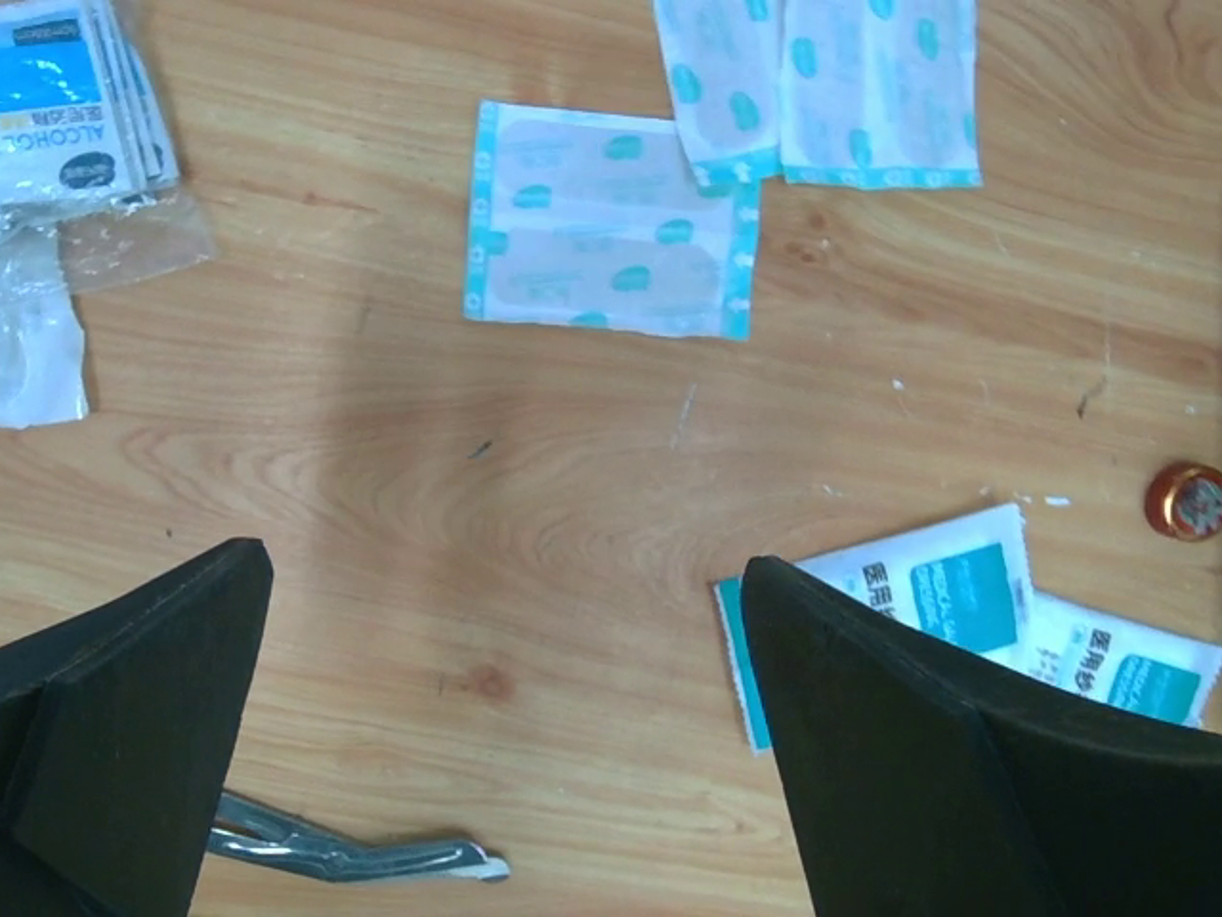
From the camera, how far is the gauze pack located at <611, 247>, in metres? 0.249 metres
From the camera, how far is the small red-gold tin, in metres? 0.268 metres
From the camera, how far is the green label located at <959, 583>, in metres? 0.265 metres
